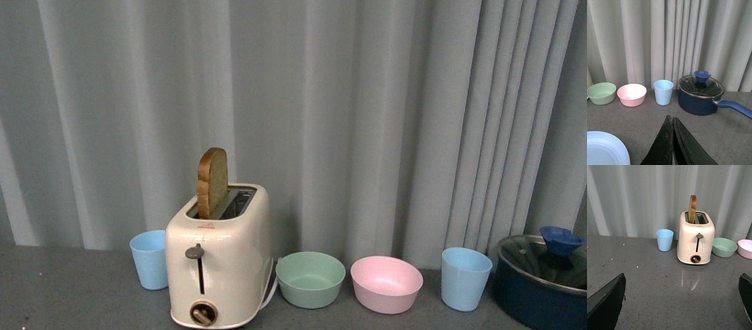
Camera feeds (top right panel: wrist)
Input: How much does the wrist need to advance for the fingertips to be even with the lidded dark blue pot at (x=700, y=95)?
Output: 341 mm
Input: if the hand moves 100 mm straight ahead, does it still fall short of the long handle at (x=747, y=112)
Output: yes
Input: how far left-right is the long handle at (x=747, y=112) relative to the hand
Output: 248 mm right
